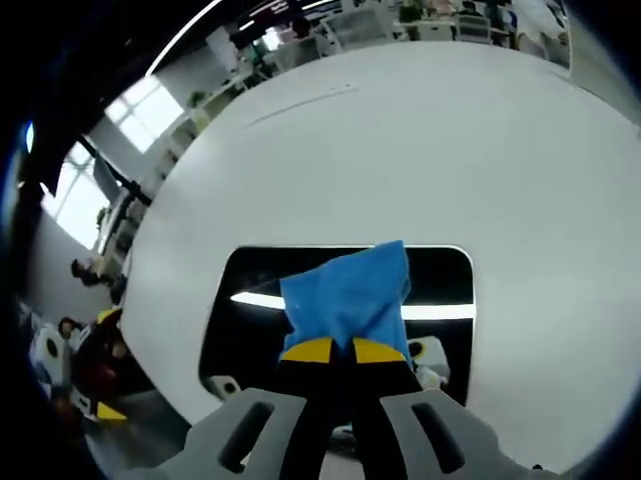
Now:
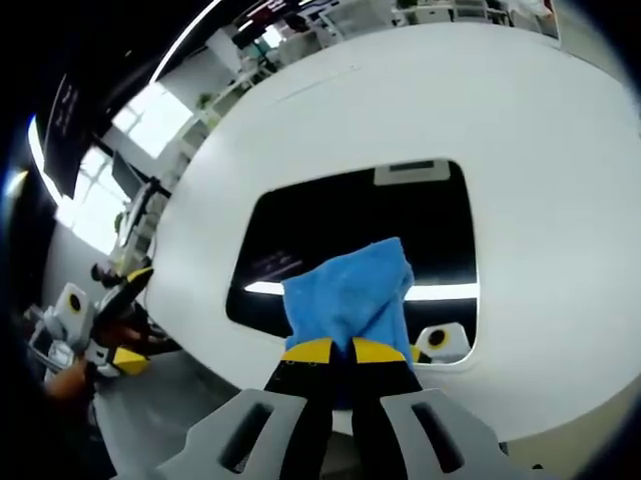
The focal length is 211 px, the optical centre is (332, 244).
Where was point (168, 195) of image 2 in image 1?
[149, 202]
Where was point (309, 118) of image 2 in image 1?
[296, 146]
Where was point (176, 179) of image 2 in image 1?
[161, 178]
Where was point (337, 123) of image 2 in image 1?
[327, 160]
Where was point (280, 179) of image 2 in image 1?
[257, 228]
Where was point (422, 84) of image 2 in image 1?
[432, 118]
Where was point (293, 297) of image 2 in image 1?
moved
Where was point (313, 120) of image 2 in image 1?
[300, 150]
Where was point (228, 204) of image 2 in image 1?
[200, 243]
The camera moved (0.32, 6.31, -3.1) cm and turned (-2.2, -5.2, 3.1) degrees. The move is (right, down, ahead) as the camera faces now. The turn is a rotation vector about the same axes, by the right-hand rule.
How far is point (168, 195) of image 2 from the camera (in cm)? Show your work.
Match in image 1: (149, 202)
Lens distortion: too large to triangulate
Depth by eye ≈ 79.3 cm
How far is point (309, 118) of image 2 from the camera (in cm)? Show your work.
Match in image 1: (296, 146)
Lens distortion: too large to triangulate
Depth by eye ≈ 31.2 cm
